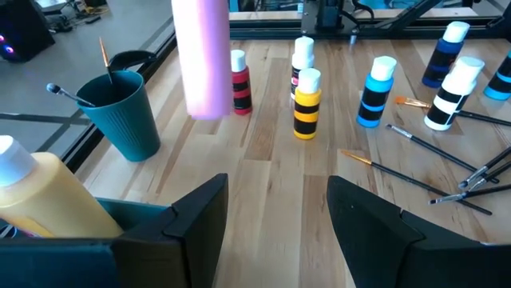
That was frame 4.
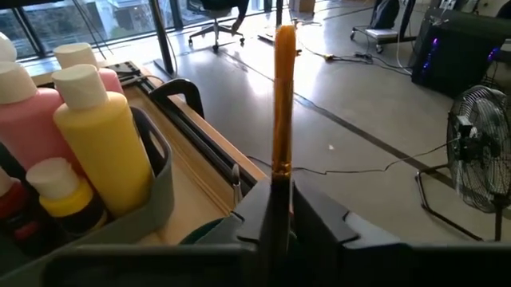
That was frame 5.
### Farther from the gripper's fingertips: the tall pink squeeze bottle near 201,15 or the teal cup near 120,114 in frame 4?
teal cup

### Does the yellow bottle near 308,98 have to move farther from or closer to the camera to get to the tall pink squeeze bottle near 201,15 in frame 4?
closer

